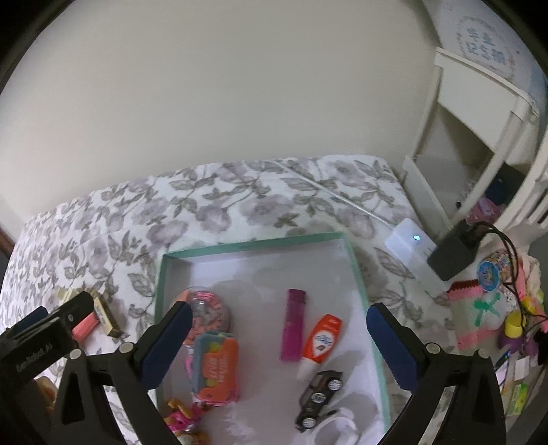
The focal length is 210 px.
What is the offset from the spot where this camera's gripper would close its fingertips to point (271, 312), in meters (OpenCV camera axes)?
(-0.008, 0.042, 0.094)

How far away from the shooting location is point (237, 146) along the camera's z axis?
0.363 m

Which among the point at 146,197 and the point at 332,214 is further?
the point at 146,197

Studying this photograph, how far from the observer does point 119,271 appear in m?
0.254

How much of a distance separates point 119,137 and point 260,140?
300 millimetres

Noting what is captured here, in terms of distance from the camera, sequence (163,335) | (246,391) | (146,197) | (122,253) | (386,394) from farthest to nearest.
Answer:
1. (146,197)
2. (122,253)
3. (246,391)
4. (386,394)
5. (163,335)

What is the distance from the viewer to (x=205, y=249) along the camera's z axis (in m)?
0.241

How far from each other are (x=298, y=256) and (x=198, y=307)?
13.3 cm

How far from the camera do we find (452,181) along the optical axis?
0.430 metres

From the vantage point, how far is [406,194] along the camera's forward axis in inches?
16.46

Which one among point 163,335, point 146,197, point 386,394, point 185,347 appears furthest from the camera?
point 146,197

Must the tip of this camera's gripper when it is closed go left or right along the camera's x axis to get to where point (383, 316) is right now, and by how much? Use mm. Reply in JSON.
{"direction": "right", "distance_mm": 49}

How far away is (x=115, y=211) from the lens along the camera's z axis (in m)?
0.324

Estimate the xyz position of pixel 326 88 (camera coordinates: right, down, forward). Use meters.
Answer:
(0.083, -0.262, 0.284)

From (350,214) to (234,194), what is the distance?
182mm

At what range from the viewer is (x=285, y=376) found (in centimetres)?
18.4

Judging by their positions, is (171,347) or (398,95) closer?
(171,347)

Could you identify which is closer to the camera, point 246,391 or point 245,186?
point 246,391

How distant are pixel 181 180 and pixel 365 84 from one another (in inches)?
15.03

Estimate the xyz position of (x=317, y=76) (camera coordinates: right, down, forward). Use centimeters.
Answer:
(6.6, -27.4, 26.8)

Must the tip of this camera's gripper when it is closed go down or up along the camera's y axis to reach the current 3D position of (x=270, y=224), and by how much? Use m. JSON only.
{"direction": "up", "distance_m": 0.060}

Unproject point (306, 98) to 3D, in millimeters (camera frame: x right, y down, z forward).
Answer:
(49, -245, 300)

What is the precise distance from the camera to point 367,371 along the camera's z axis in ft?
0.592

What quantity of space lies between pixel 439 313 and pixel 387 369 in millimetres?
108

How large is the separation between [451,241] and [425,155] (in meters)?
0.344

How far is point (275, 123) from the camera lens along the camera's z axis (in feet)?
1.099

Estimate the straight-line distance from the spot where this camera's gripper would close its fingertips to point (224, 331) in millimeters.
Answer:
107
